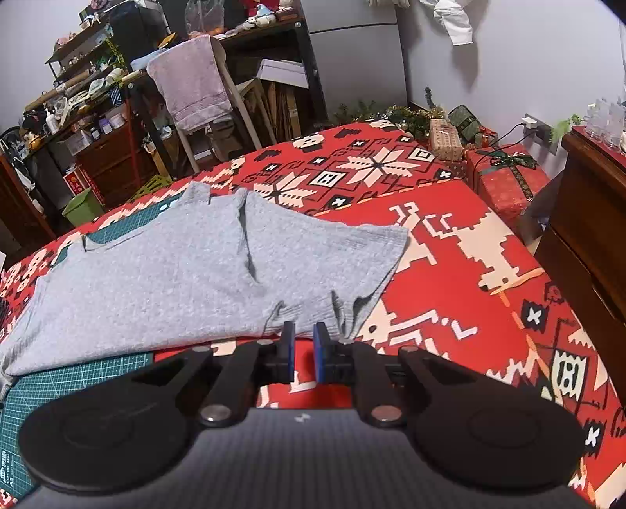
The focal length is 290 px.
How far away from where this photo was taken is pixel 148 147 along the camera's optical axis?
5.019 ft

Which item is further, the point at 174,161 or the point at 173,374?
the point at 174,161

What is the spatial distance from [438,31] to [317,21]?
61.1 cm

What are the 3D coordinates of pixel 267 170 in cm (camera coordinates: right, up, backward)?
(-4.8, 12.4, -39.9)

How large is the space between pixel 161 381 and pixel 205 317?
6.66 inches

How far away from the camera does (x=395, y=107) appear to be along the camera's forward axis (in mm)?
1394

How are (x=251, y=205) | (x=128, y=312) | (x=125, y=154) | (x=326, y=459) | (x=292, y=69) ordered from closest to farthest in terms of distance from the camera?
(x=326, y=459) < (x=128, y=312) < (x=251, y=205) < (x=292, y=69) < (x=125, y=154)

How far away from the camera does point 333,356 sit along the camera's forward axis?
9.6cm

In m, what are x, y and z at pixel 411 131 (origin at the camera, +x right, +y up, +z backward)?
(0.587, 0.666, -1.359)

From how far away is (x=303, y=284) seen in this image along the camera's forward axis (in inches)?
9.01

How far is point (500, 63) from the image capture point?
74.2 centimetres

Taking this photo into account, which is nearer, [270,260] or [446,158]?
[270,260]

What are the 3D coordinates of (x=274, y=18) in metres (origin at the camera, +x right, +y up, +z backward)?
(-0.143, 1.277, -1.160)

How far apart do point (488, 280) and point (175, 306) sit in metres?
0.268

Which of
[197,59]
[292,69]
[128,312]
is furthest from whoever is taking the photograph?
[292,69]

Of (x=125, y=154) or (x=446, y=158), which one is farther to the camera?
(x=125, y=154)

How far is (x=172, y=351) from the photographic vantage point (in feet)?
0.721

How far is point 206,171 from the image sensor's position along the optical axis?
1.490 ft

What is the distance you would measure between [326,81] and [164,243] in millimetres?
1422

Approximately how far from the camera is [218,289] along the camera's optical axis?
24.9 cm

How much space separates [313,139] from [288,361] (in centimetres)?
41.0

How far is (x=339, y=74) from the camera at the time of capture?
4.389ft

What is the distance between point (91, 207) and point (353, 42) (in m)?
1.898
